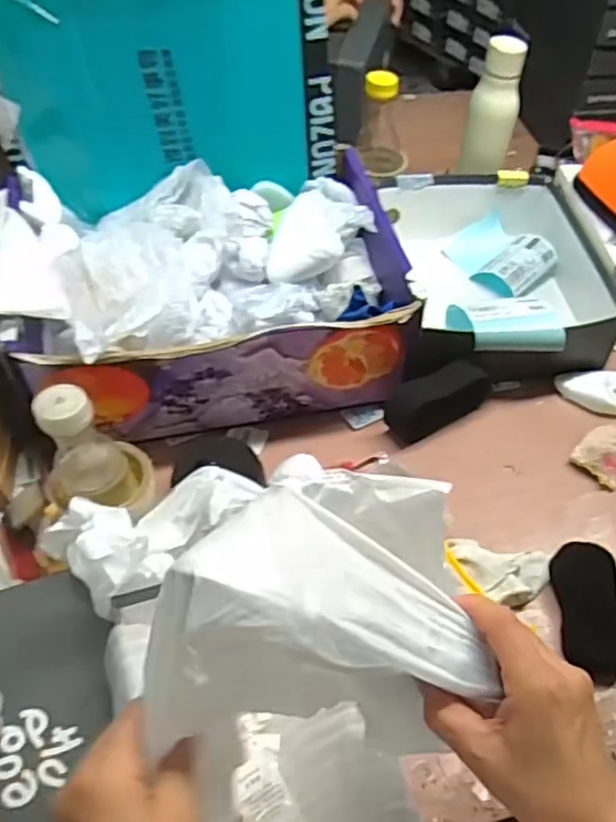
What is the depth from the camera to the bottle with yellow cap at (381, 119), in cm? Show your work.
Edge pixels: (375, 70), (384, 178)
True size parallel to the image plane ≈ 15.0 cm
Apparent size = √((384 − 375)² + (178 − 70)²) = 108 px
Focal length ≈ 670 px
Distance = focal length × true size / apparent size = 670 × 15.0 / 108 = 93.1 cm
